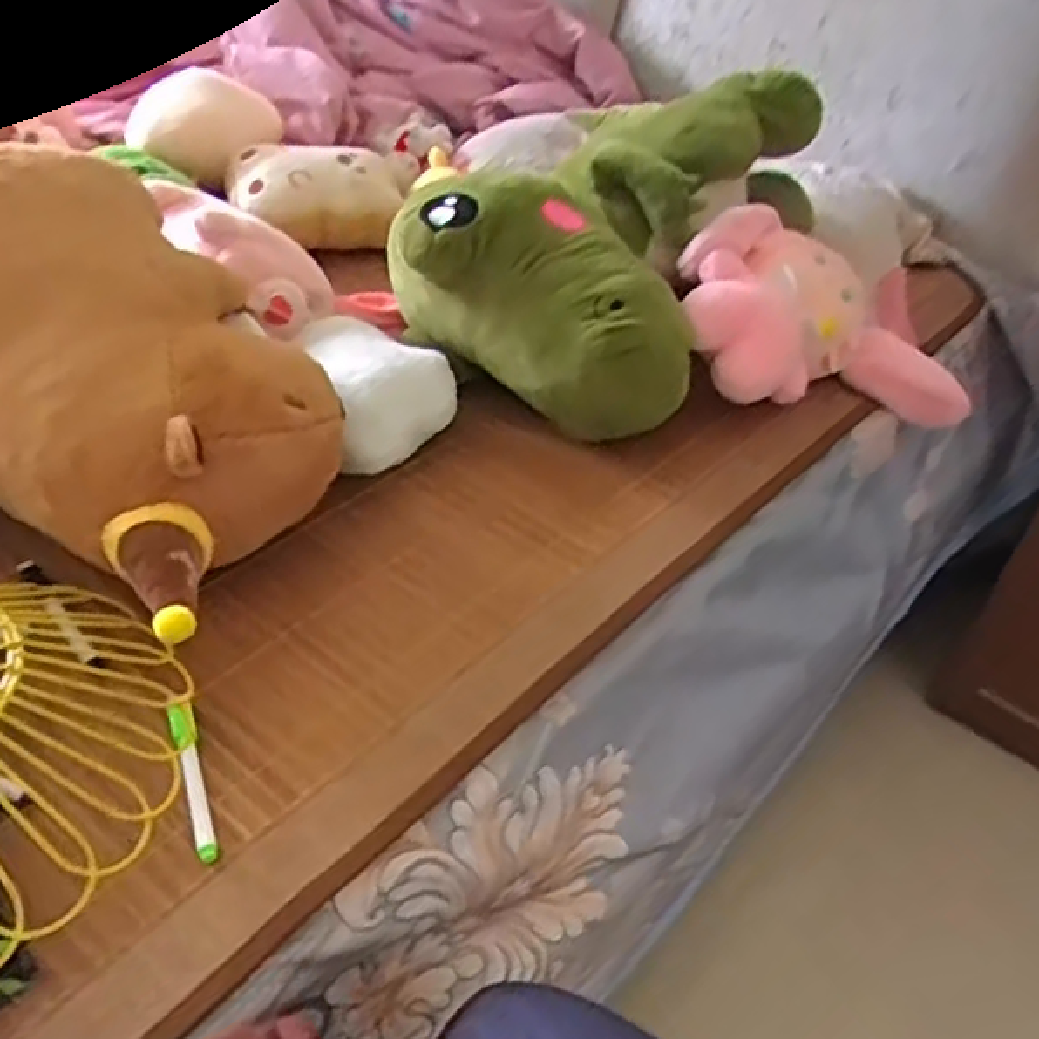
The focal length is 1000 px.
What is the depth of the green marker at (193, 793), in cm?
56.2
